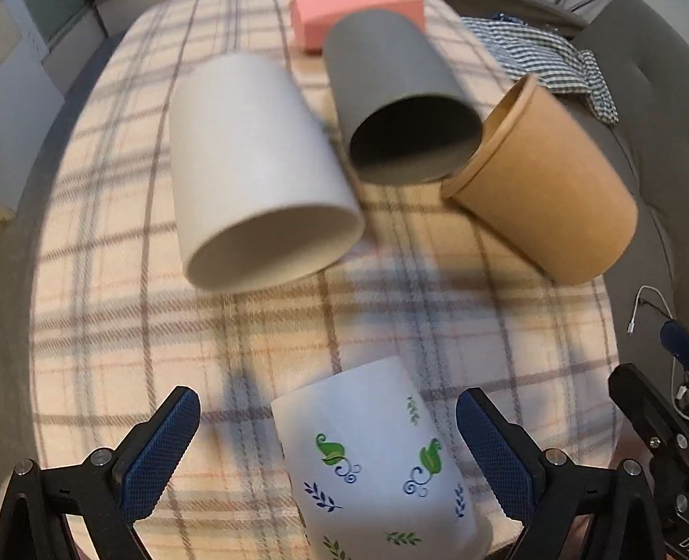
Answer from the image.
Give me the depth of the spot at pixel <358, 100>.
The spot at pixel <358, 100> appears at a camera distance of 12.7 centimeters.
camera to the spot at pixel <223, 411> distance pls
From the look of it, the spot at pixel <223, 411> is 13.1 centimeters from the camera.
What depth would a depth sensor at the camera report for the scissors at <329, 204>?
No scissors in view, so I can't say.
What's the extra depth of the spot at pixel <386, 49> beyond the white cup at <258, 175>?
Behind the white cup at <258, 175>, at a greater camera distance, sits the spot at pixel <386, 49>, by 3.3 centimeters.
